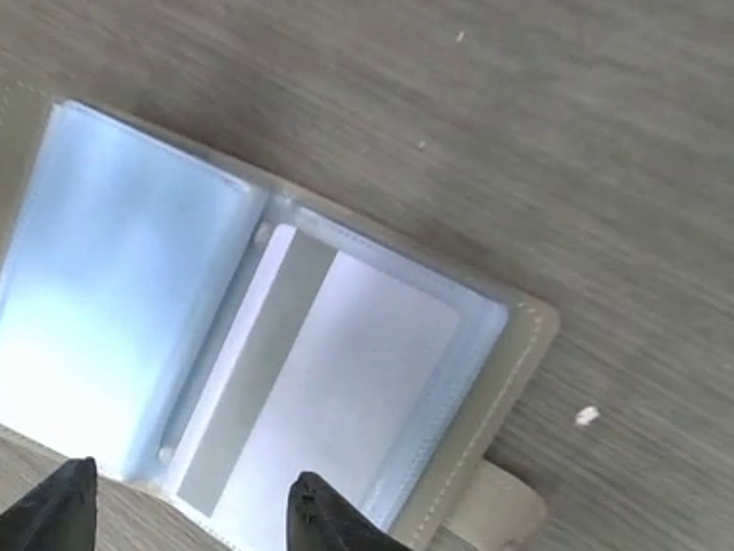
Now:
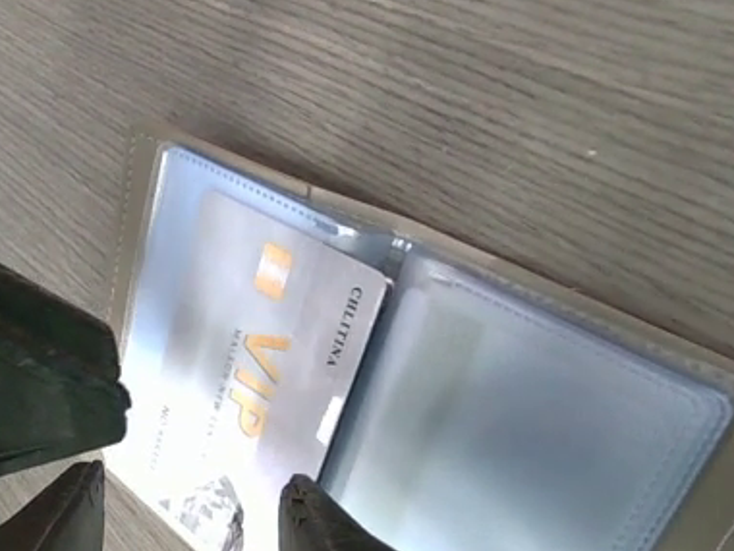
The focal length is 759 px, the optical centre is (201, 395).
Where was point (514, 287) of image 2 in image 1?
[367, 234]
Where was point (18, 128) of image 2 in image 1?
out of view
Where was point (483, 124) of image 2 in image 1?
[346, 116]
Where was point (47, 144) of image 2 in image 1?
out of view
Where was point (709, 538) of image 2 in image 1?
[490, 401]
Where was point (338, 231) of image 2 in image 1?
[237, 185]
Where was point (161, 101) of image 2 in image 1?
[53, 64]
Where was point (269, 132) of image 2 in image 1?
[164, 103]
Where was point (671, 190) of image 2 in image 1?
[471, 173]
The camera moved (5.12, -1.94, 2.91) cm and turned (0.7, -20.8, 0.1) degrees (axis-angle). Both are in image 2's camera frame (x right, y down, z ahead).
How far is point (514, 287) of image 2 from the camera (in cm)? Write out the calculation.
Match in image 1: (367, 234)
Lens distortion: small
Corrected for the turn = (367, 234) rotated by (-0.7, 20.8, -0.1) degrees = (695, 217)
Parallax in x = 695 - 514 = 181 px
Pixels from centre = 695 - 201 = 494 px
Depth = (focal length × move right - pixels from centre × move ahead) / parallax = (759 × 5.12 - 494 × 2.91) / 181 = (3886.08 - 1437.54) / 181 = 2448.54 / 181 = 13.5 cm
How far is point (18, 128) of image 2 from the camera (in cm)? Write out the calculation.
Match in image 1: out of view, so can't triangulate
Estimated depth ≈ 26.7 cm
